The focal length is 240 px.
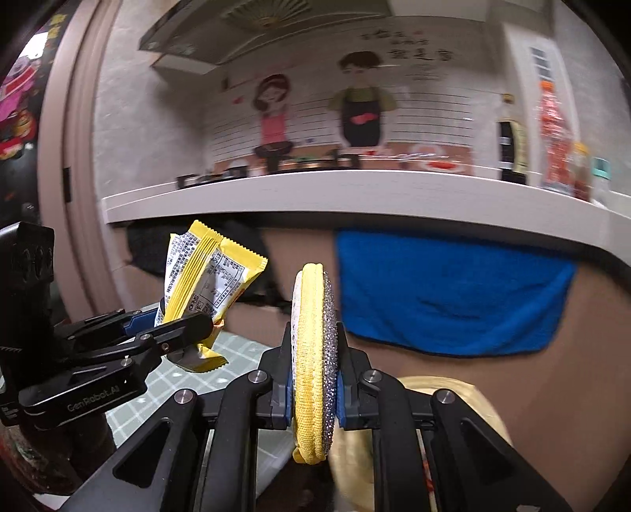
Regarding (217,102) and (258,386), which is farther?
(217,102)

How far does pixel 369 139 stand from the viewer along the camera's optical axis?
75.8 centimetres

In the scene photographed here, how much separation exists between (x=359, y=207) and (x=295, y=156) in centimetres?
73.3

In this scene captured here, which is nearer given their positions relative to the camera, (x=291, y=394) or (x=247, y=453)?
(x=247, y=453)

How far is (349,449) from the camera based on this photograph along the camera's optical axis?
0.811 ft

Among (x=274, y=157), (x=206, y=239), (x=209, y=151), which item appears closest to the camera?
(x=206, y=239)

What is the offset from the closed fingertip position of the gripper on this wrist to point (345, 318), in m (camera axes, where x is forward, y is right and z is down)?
(0.229, 0.047, 0.042)

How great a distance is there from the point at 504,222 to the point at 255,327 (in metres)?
0.465

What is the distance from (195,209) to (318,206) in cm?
25.2

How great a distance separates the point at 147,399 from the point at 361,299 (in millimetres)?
423

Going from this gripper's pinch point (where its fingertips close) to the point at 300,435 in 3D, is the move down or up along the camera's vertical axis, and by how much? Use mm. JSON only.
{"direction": "down", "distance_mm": 21}

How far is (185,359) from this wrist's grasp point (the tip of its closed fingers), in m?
0.090

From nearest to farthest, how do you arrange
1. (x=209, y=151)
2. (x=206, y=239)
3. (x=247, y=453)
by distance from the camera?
(x=247, y=453) < (x=206, y=239) < (x=209, y=151)

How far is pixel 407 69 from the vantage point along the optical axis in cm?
59.1

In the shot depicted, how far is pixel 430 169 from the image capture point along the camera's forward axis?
0.703 meters

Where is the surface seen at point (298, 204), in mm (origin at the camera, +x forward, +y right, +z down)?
(316, -21, -82)

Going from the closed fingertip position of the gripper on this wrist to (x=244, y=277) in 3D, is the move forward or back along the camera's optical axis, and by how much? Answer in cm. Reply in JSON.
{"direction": "forward", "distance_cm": 3.8}

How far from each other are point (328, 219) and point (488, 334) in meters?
0.282

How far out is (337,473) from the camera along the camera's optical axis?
8.69 inches

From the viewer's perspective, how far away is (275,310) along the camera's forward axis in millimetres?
439

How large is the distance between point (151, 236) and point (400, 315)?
2.041ft

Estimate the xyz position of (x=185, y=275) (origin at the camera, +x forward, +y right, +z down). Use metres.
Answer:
(0.143, -0.084, 0.006)

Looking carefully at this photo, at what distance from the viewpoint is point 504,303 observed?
0.807 ft

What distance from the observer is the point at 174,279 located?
0.466ft

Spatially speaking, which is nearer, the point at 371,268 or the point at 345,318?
the point at 371,268

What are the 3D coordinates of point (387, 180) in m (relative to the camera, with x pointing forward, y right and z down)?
(0.256, 0.084, -0.097)

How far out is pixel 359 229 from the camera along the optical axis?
31.3 centimetres
